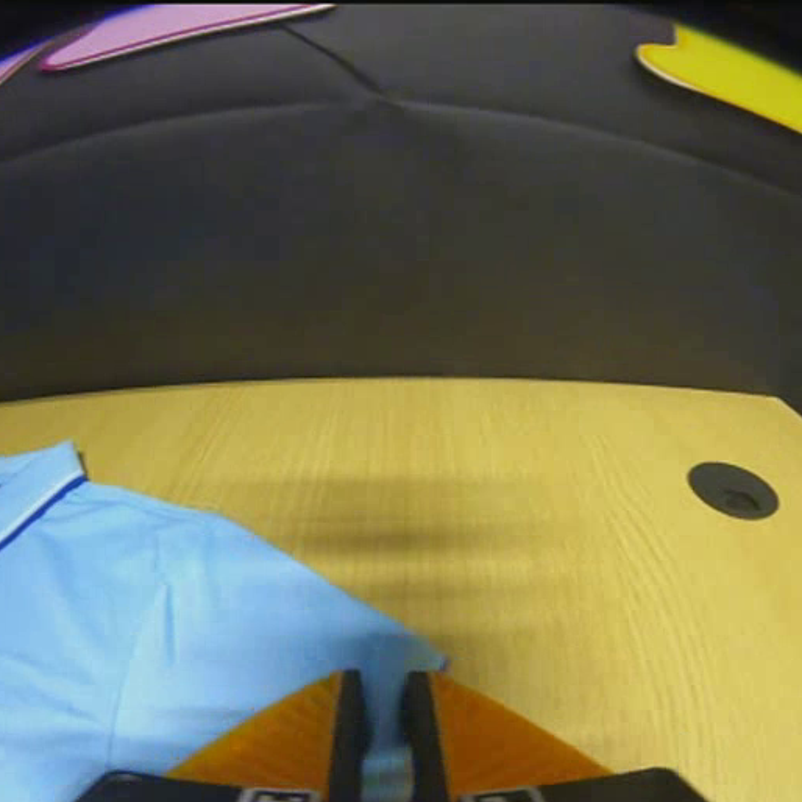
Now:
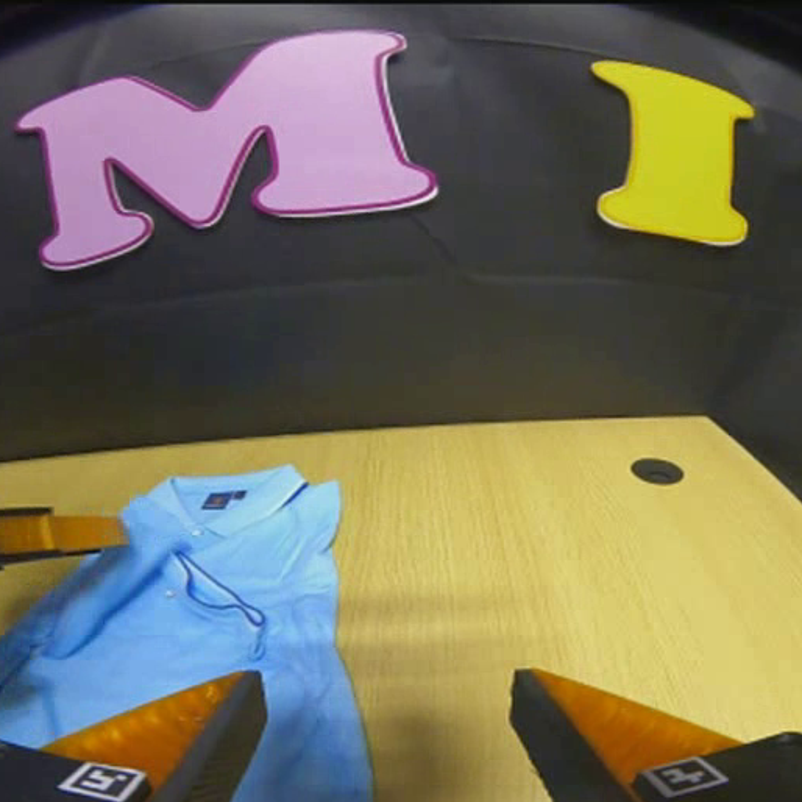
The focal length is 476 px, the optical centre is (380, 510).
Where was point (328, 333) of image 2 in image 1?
[145, 211]
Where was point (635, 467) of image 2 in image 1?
[696, 476]
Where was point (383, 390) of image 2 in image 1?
[245, 308]
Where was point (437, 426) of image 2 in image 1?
[343, 372]
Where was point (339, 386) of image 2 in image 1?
[172, 302]
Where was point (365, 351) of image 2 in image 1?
[209, 238]
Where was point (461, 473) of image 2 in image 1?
[359, 464]
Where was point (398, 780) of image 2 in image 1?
out of view
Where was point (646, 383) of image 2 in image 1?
[707, 332]
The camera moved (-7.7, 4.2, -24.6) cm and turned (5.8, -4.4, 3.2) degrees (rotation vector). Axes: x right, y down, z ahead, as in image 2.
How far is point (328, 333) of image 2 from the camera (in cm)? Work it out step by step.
In image 1: (145, 211)
Lens distortion: too large to triangulate
Depth ≈ 46.3 cm
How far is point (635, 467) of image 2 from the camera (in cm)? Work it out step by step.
In image 1: (696, 476)
Lens distortion: too large to triangulate
Depth ≈ 46.1 cm
